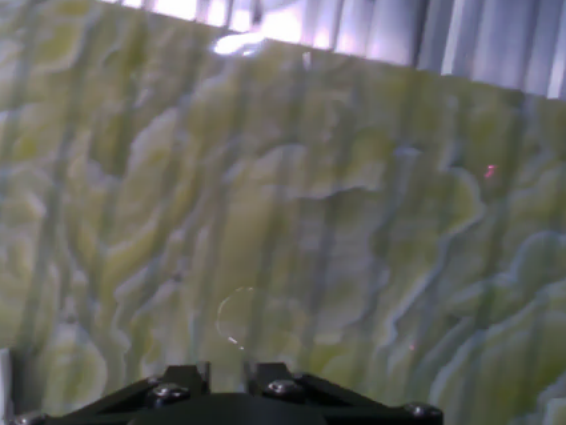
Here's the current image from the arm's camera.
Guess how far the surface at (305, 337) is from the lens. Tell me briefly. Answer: 439 mm or so.
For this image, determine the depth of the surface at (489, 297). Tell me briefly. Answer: It's about 451 mm away.
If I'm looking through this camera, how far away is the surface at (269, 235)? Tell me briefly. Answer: Maybe 438 mm.
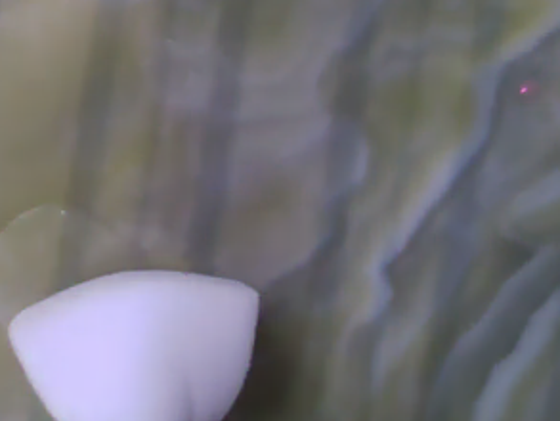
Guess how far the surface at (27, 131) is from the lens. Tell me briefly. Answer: 262 mm or so.
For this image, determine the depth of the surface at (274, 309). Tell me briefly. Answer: It's about 274 mm away.
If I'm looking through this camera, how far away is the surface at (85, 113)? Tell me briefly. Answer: Maybe 266 mm.
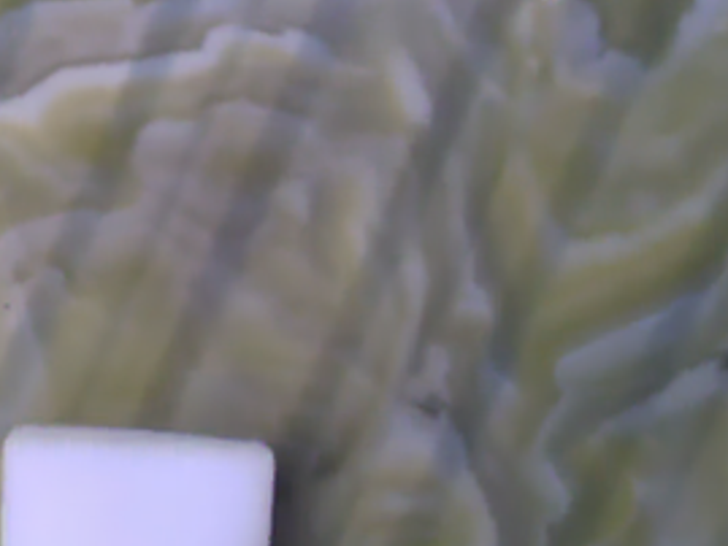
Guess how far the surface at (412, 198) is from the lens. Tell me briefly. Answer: 340 mm or so.
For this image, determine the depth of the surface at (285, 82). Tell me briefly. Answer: It's about 337 mm away.
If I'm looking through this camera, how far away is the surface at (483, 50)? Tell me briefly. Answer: Maybe 343 mm.
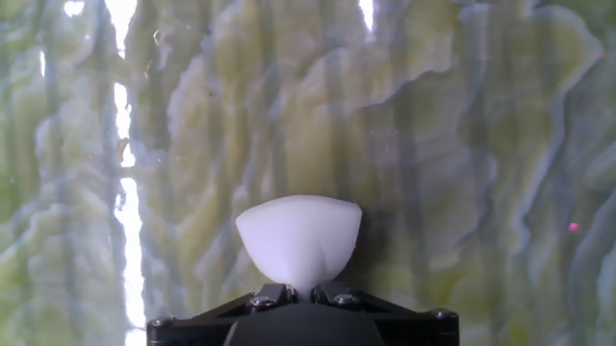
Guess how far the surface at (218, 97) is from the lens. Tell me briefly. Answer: 283 mm or so.
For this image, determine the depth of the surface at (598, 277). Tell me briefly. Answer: It's about 239 mm away.
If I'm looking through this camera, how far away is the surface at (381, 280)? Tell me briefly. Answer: Maybe 263 mm.
